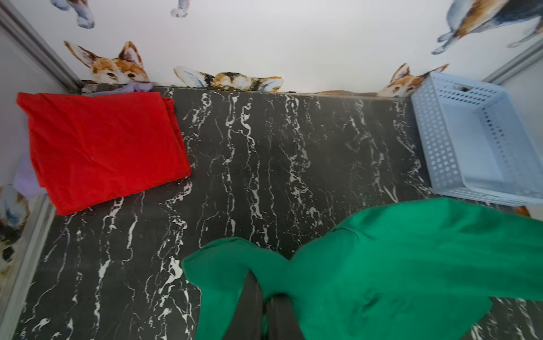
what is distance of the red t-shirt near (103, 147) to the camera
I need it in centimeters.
The red t-shirt near (103, 147) sits about 36.1 cm away.
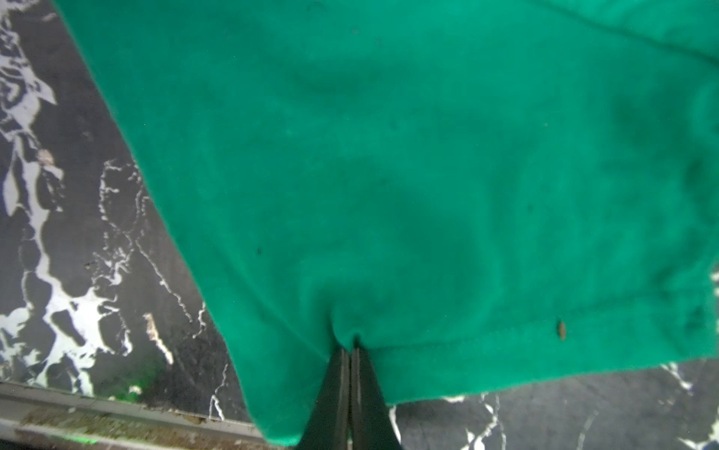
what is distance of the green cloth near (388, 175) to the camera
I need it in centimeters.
The green cloth near (388, 175) sits about 8.5 cm away.
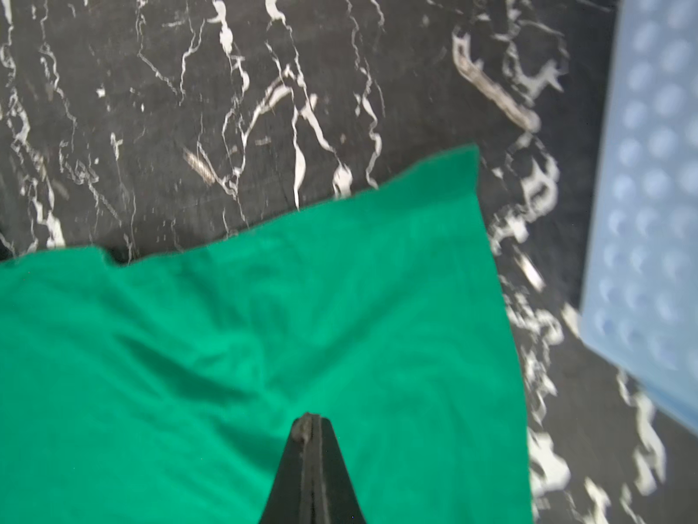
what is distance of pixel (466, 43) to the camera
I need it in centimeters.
Pixel (466, 43) sits about 16.7 cm away.
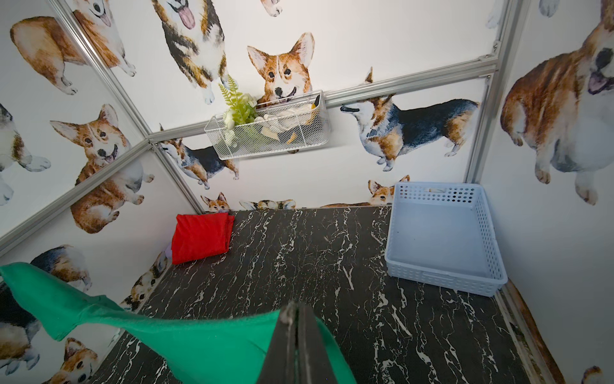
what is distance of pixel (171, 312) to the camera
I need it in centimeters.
Pixel (171, 312) sits about 76.1 cm away.
